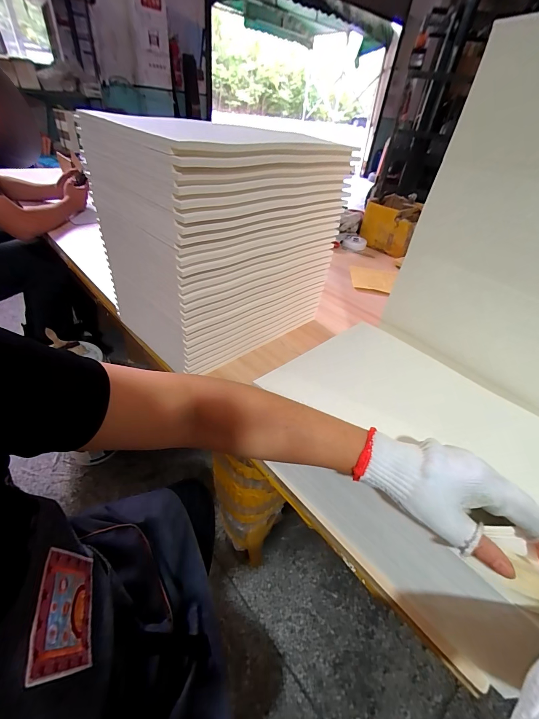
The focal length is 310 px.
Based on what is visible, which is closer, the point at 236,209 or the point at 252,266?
the point at 236,209

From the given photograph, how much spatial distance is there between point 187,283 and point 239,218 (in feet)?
0.39

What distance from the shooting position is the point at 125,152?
406mm

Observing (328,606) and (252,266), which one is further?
(328,606)

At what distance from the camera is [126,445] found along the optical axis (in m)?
0.30

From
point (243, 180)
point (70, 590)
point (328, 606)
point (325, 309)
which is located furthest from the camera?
point (328, 606)

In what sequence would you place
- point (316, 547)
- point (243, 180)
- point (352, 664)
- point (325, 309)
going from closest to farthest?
point (243, 180), point (325, 309), point (352, 664), point (316, 547)

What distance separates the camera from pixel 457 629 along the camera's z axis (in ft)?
1.01

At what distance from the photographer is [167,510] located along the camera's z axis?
0.65 meters

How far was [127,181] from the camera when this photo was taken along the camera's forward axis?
1.405ft

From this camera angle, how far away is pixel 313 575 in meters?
1.07

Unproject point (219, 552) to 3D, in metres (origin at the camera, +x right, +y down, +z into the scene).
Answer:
(-0.175, 0.675, 1.090)

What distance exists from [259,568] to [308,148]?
3.964 feet

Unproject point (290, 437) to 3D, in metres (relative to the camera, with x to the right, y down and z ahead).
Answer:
(0.021, 0.076, 0.303)

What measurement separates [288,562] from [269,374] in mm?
969

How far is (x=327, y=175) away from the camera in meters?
0.53

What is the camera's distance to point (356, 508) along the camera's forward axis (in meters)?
0.36

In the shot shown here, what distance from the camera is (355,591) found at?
1061mm

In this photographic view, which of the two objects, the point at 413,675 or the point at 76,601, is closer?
the point at 76,601

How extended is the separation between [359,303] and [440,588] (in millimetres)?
721

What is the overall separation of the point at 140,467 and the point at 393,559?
121.4 cm

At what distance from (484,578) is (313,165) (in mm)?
556

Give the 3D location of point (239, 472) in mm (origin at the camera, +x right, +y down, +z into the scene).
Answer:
(-64, 239, 657)
